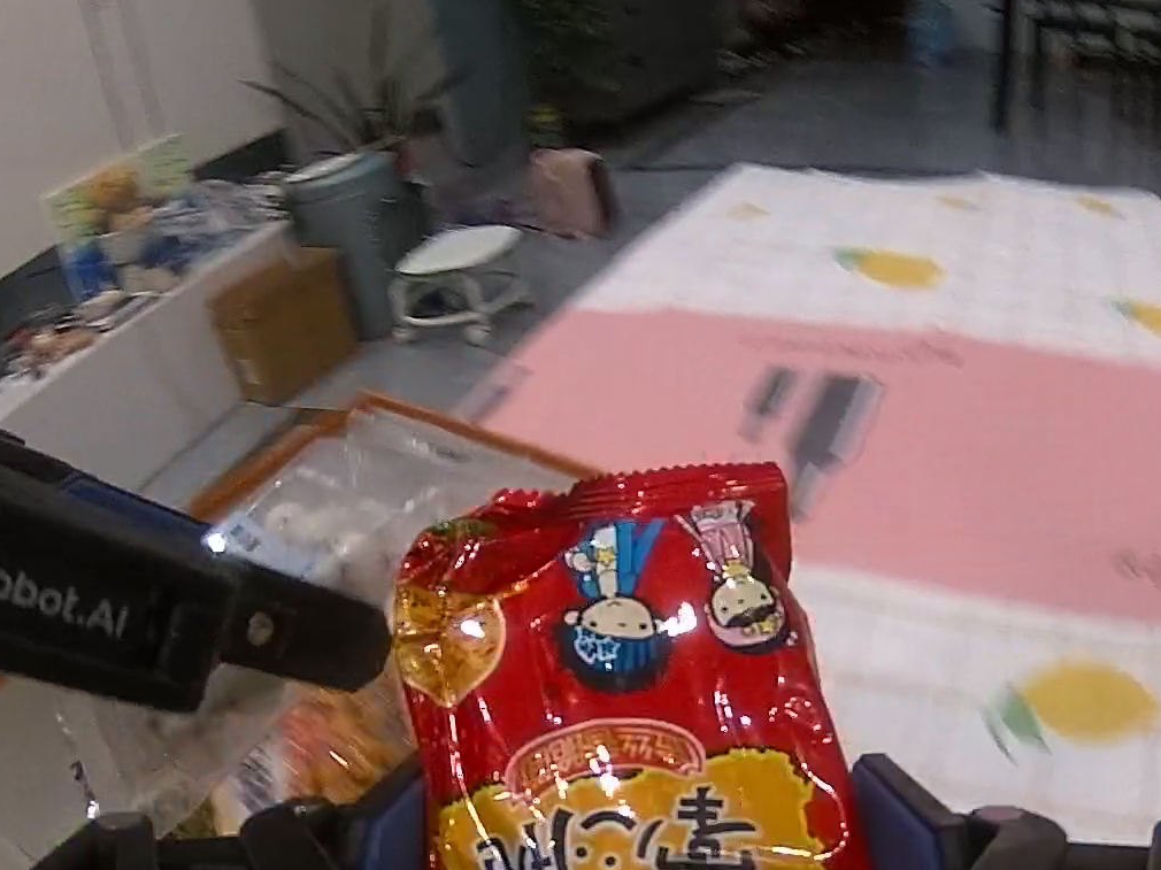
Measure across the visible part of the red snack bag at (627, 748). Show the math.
Actual size: about 5.8 cm
Edge pixels: (423, 765), (835, 731)
Size in pixels = sqrt((835 - 423)^2 + (765 - 731)^2) = 413 px
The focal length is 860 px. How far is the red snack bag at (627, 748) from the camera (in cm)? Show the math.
Distance = focal length * actual size / size in pixels = 860 * 5.8 / 413 = 12.1 cm
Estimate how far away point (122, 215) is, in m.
1.48
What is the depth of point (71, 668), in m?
0.08
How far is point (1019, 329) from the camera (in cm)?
62.6
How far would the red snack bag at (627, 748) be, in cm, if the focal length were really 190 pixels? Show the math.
Distance = focal length * actual size / size in pixels = 190 * 5.8 / 413 = 2.7 cm
